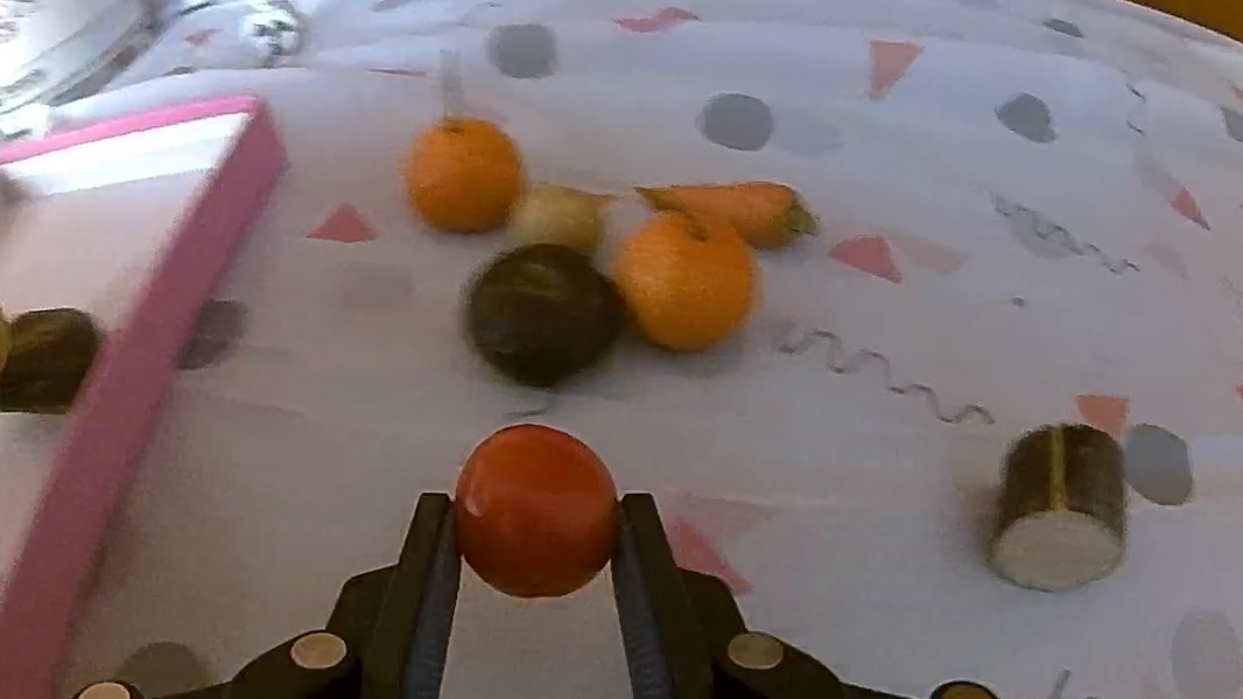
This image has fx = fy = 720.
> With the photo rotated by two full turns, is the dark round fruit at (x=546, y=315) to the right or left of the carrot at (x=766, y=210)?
left
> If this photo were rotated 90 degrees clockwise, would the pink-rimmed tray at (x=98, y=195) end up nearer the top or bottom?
top
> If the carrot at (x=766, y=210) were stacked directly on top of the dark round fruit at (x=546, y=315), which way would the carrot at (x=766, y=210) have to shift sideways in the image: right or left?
left
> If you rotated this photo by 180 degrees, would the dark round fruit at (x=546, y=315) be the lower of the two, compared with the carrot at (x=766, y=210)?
no
